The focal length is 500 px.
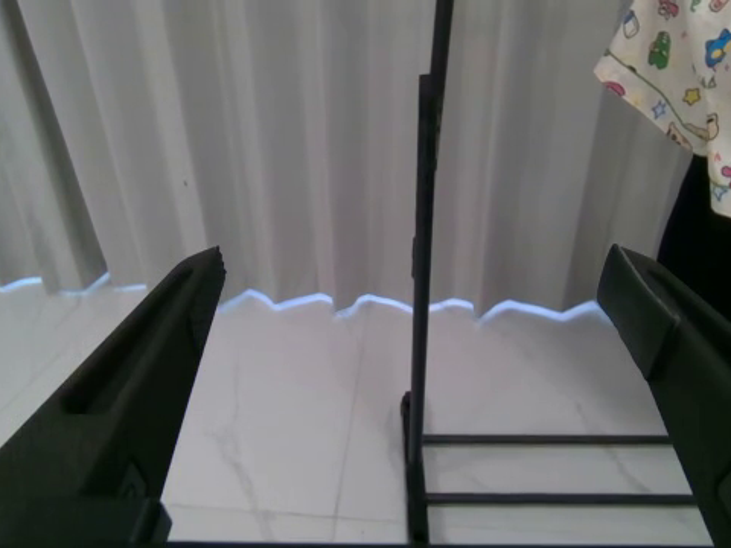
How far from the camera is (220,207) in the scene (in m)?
1.377

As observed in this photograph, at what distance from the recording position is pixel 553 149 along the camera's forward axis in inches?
49.43

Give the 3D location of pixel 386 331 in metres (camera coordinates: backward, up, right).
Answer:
(-1.371, -0.158, 0.059)

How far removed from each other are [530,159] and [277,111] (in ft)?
2.160

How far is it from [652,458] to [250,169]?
116.4cm

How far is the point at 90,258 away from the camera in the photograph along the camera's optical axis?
4.985 feet

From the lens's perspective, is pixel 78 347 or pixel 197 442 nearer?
pixel 197 442

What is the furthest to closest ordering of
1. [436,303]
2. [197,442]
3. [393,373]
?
[436,303], [393,373], [197,442]

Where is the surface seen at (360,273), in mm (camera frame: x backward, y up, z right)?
(-1463, 2, -14)

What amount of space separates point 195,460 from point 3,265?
40.45 inches

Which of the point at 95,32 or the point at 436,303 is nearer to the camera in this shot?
the point at 95,32

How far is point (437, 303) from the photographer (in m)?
1.476

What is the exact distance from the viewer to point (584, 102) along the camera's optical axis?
46.84 inches

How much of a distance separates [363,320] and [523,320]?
18.07 inches

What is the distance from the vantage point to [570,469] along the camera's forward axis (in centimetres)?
97.8

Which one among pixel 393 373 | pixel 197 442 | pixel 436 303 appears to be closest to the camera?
pixel 197 442

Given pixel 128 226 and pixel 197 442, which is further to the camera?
pixel 128 226

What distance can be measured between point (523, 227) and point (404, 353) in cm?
48.4

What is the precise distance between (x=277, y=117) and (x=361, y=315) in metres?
0.584

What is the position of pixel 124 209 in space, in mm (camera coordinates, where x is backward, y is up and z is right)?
(-1406, 183, -681)

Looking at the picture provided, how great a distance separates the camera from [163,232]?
141.6 cm

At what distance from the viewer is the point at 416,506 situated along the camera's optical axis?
878mm

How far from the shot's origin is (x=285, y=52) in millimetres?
1184
